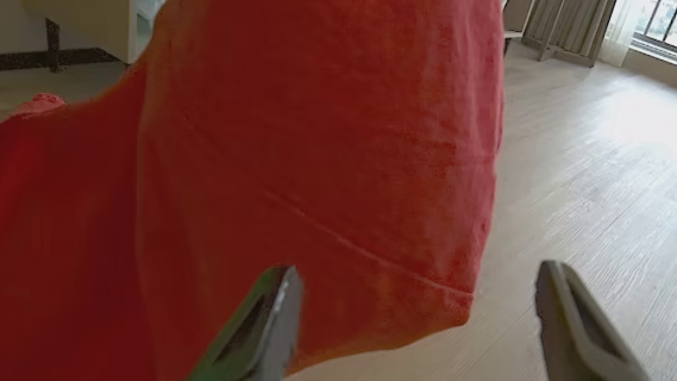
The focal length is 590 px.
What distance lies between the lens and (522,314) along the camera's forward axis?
3.216ft

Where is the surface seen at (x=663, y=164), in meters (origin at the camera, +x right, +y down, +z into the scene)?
(1.084, -0.084, 1.856)

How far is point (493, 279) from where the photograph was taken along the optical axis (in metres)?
1.059

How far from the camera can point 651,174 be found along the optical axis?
174.4 centimetres

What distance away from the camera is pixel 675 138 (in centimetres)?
215.3

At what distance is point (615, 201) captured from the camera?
4.916 ft

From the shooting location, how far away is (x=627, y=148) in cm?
191.8

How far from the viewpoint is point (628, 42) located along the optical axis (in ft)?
10.443

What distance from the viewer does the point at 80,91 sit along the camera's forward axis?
1.468 meters

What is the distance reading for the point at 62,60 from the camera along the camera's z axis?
1585 millimetres

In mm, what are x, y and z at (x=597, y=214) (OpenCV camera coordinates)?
(646, 63, 1407)

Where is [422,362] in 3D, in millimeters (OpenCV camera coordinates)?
(122, 248, 841)
